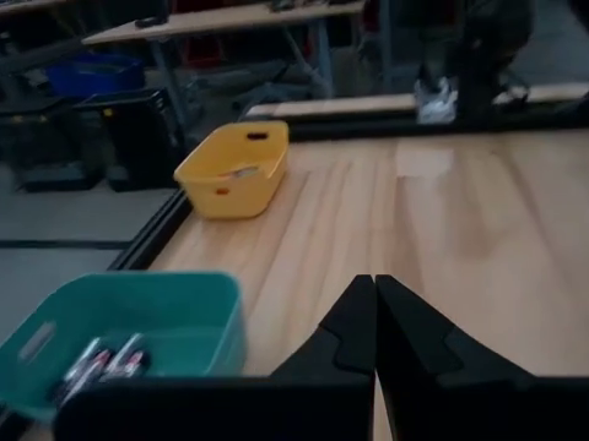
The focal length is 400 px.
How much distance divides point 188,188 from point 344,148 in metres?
0.234

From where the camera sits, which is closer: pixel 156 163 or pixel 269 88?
pixel 156 163

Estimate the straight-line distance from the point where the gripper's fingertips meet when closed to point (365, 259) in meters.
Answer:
0.269

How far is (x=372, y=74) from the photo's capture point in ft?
10.820

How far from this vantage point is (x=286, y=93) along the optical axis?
3272mm

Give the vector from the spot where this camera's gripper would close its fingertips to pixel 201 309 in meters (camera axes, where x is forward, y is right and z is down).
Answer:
(0.212, -0.093, 0.050)

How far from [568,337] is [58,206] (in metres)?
2.748

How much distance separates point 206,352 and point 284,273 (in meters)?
0.100

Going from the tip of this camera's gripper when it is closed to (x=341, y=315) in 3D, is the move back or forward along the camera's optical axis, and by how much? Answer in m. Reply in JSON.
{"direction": "back", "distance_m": 0.031}

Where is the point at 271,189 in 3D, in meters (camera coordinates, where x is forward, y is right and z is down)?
(0.474, -0.025, -0.037)

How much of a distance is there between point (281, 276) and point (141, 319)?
0.122 metres

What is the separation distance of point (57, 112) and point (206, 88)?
1443 millimetres

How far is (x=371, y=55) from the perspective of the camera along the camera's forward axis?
3.316 meters

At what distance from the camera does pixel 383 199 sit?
45.0 cm

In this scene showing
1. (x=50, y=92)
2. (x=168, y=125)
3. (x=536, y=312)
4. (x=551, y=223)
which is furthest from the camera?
(x=50, y=92)

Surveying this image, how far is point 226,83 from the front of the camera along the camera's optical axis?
3.605m

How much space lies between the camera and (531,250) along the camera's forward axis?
0.340m

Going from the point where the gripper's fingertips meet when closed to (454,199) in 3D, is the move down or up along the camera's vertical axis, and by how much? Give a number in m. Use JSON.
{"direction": "up", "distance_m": 0.044}

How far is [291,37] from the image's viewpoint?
9.524 feet

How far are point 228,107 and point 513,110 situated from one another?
125.70 inches

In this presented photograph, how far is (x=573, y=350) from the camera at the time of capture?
25.5 cm

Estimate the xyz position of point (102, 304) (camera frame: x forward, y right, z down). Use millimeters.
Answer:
(336, -154, 68)

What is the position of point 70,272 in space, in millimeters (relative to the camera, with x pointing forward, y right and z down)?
(1886, -1003, 236)

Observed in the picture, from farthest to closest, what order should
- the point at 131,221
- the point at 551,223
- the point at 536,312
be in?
1. the point at 131,221
2. the point at 551,223
3. the point at 536,312

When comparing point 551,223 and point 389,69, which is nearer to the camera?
point 551,223

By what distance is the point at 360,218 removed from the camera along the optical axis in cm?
42.6

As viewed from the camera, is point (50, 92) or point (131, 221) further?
point (50, 92)
